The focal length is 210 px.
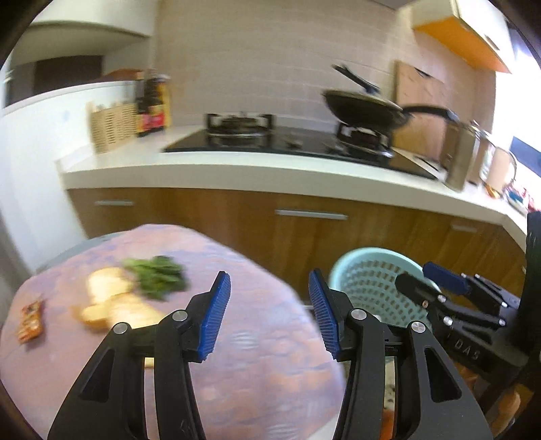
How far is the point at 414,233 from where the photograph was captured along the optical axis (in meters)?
0.441

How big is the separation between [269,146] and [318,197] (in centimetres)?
16.2

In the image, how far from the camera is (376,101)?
42.4 centimetres

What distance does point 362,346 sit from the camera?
57 millimetres

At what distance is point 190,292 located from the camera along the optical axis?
254mm

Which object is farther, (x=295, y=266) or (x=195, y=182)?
(x=295, y=266)

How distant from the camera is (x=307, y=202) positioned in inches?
15.97

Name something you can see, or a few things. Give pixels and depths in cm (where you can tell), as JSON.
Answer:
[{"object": "pink cloth", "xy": [264, 355], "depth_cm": 19.5}, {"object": "red wrapper", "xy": [31, 322]}]

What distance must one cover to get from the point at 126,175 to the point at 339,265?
1.622 feet

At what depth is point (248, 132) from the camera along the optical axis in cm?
56.2

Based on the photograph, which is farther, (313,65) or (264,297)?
(313,65)

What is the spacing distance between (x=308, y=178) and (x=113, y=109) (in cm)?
64.1

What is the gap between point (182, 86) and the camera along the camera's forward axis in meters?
0.736

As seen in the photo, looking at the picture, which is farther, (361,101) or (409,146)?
(409,146)

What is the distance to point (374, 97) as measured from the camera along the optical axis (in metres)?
0.423

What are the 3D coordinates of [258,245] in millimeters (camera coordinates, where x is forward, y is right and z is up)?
(477, -27, -48)

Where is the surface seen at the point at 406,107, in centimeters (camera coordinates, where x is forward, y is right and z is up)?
(38.2, 34.5, 29.5)

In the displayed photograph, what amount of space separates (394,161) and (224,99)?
28.56 inches
